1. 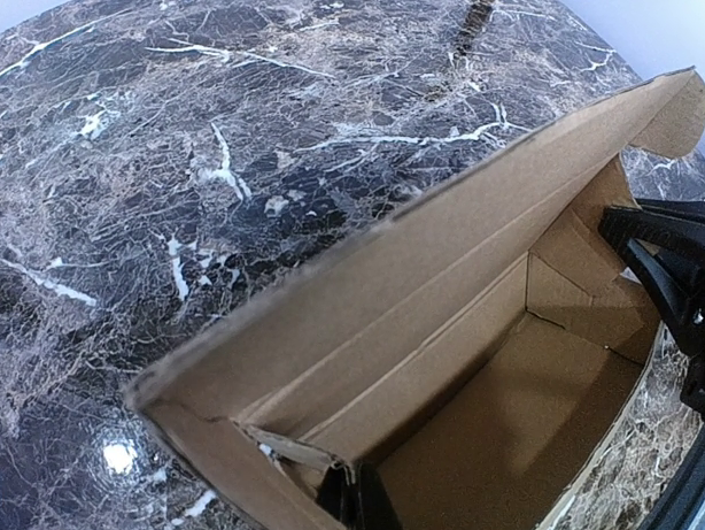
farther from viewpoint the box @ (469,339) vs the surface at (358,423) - the box @ (469,339)
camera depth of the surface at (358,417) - 17 centimetres
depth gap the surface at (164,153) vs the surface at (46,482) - 9 centimetres
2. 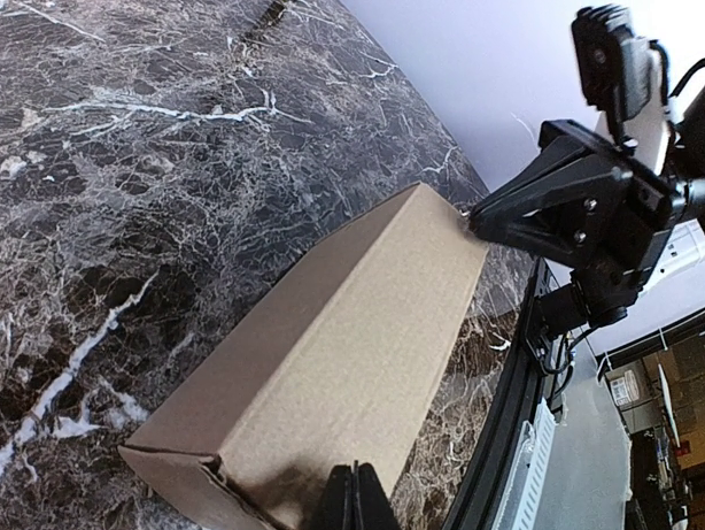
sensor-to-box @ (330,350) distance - 11 centimetres
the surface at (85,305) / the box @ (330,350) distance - 12 centimetres
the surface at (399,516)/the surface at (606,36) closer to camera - the surface at (606,36)
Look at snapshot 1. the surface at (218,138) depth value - 25 centimetres
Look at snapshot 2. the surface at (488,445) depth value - 31 centimetres
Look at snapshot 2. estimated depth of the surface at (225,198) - 24 centimetres
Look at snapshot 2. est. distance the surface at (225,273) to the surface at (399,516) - 18 centimetres
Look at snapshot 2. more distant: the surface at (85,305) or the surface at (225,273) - the surface at (225,273)
